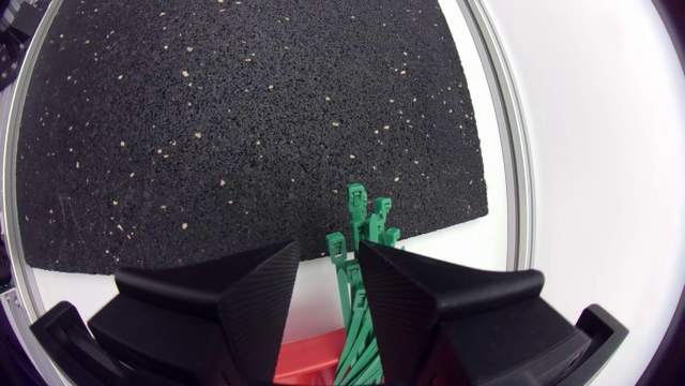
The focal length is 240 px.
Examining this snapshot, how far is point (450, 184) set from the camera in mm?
248

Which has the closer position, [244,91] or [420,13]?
[244,91]

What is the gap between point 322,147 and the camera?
0.665 ft

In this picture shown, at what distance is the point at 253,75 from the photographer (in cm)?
18.6

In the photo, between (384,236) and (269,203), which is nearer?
(384,236)

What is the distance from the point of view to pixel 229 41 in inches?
7.07

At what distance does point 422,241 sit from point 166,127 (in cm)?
26.8

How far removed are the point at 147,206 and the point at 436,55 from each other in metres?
0.347

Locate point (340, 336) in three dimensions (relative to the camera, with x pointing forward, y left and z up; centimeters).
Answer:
(15.3, -0.6, -11.3)

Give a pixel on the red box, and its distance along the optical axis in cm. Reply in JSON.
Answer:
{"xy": [311, 359], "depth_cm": 13.6}

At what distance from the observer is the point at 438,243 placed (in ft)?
0.828

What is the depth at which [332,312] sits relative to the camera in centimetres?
20.9

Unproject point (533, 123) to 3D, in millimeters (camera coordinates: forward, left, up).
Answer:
(284, -323, 92)

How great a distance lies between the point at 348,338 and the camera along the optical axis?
5.07 inches

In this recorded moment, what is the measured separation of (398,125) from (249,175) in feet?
0.480

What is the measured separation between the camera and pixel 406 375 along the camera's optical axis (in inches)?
1.91

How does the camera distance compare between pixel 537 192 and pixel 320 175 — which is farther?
pixel 537 192

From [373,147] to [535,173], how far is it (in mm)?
296
